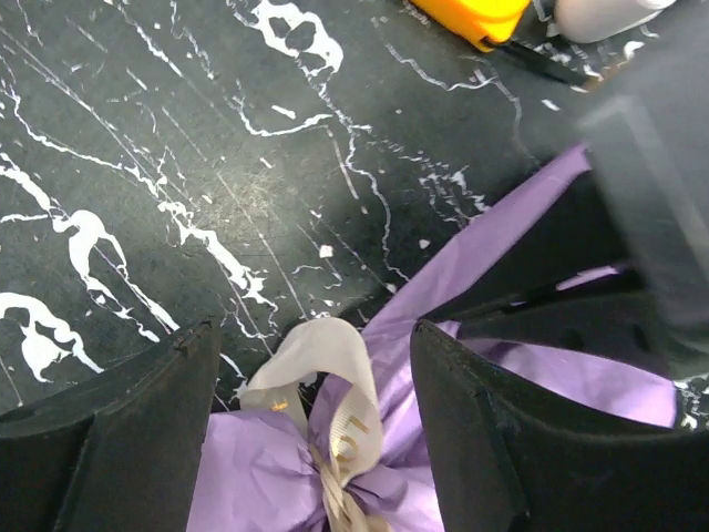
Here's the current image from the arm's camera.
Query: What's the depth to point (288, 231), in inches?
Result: Close to 8.4 in.
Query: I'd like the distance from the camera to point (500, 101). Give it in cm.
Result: That's 24.7 cm.
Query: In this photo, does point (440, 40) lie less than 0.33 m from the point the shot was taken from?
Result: yep
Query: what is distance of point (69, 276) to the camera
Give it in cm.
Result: It's 18.4 cm away.
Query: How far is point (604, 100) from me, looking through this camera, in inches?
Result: Approximately 2.7 in.
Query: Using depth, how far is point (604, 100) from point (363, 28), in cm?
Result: Approximately 18.1 cm.
